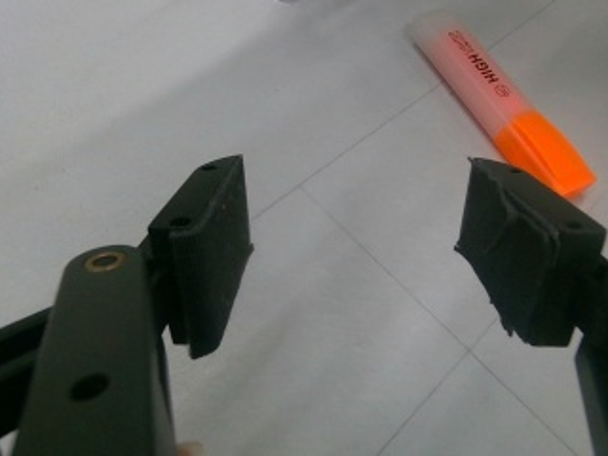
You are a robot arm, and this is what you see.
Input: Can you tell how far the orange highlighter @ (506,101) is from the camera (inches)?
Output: about 7 in
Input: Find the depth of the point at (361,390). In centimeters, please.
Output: about 14 cm
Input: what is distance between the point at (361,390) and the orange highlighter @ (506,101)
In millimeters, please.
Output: about 141 mm
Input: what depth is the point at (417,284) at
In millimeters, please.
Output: about 155 mm
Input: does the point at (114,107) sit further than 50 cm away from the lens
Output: no
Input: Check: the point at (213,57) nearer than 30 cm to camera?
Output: yes
